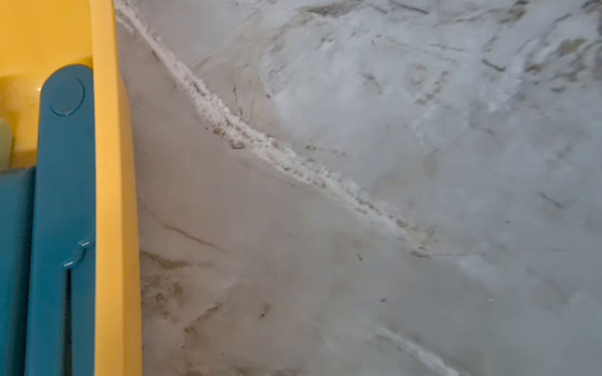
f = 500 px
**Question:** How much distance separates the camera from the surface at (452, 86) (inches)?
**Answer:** 9.0 in

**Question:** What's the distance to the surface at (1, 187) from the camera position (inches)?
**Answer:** 6.8 in

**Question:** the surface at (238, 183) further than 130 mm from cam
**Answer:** yep

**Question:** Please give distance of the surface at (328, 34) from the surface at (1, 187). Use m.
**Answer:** 0.154 m

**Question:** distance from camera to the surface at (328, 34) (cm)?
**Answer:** 24.0 cm

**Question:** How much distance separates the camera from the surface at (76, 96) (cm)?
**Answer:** 19.0 cm

